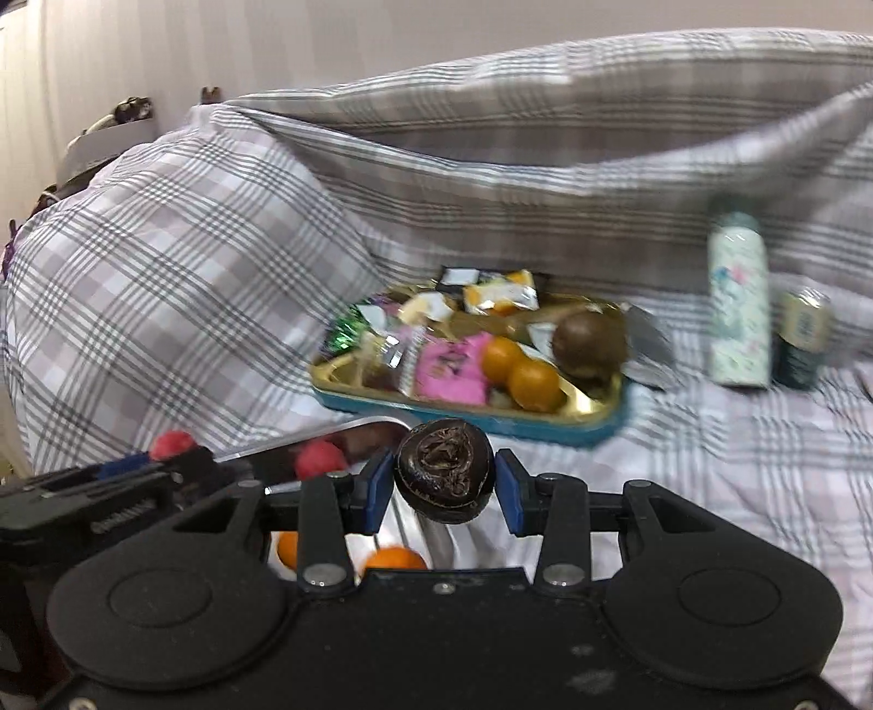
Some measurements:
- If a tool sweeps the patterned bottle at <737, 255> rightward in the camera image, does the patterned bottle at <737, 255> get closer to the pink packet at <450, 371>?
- No
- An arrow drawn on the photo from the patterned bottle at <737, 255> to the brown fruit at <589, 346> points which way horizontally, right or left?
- Left
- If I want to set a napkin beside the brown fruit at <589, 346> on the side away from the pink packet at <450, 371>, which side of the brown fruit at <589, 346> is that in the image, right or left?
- Right
